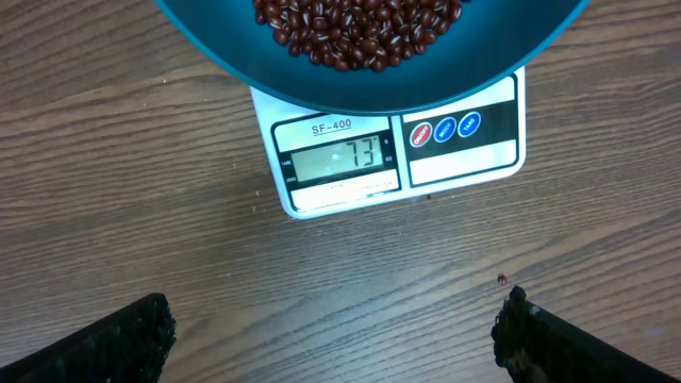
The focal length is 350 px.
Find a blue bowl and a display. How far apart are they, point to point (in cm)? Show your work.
Blue bowl: pixel (504, 30), depth ≈ 14.0 cm
Display: pixel (342, 157), depth ≈ 20.5 cm
Gap in the image plane ≈ 8.1 cm
Depth gap = 20.5 − 14.0 = 6.5 cm
Total distance = √(gap in the image plane² + depth gap²) = √(8.1² + 6.5²) = 10.4 cm
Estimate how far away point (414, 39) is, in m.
0.163
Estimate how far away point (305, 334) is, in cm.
25.1
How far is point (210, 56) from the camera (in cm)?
11.2
